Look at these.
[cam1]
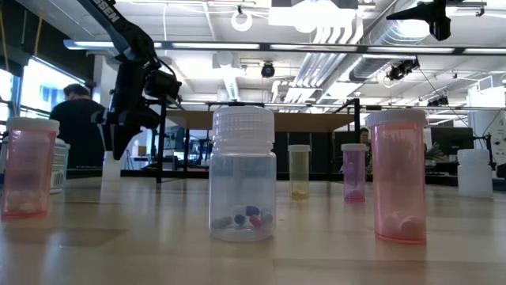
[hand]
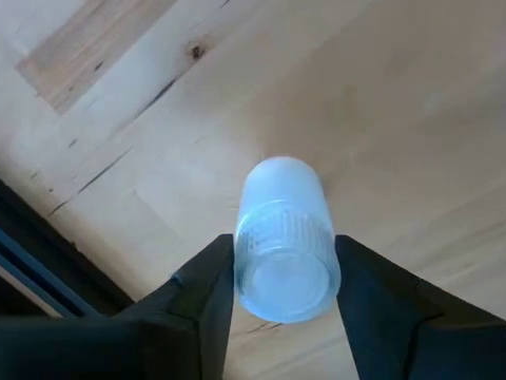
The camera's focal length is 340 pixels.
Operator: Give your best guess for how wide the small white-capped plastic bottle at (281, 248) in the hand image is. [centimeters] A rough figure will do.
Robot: I'd say 3 cm.
